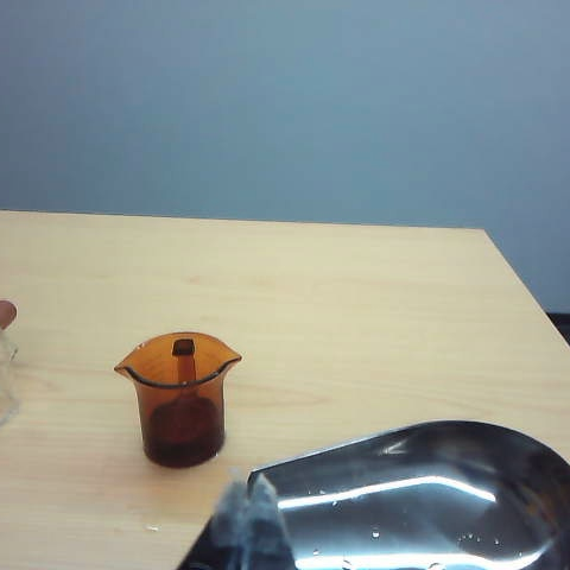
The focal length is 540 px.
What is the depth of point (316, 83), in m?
1.666
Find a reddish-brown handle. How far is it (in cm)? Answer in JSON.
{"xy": [0, 315], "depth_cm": 39.7}
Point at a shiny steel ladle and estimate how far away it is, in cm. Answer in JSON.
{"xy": [438, 495], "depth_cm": 28.0}
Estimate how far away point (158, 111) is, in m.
1.678
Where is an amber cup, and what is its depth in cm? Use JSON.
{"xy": [177, 371], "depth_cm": 34.3}
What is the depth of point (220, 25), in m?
1.568
